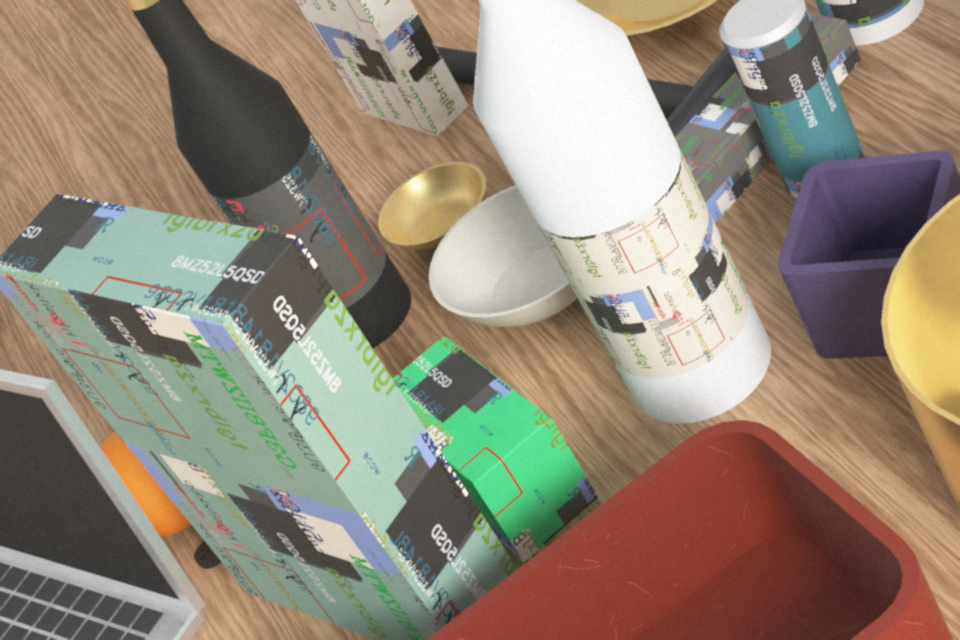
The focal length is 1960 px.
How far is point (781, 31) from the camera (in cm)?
113.7
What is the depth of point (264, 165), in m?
1.210
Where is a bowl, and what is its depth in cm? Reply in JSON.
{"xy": [499, 266], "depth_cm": 130.3}
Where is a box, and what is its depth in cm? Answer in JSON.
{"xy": [257, 412], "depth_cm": 95.4}
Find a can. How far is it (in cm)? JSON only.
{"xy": [789, 86], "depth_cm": 115.9}
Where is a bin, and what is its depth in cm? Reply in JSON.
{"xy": [858, 229], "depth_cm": 116.0}
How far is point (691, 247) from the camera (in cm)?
106.5
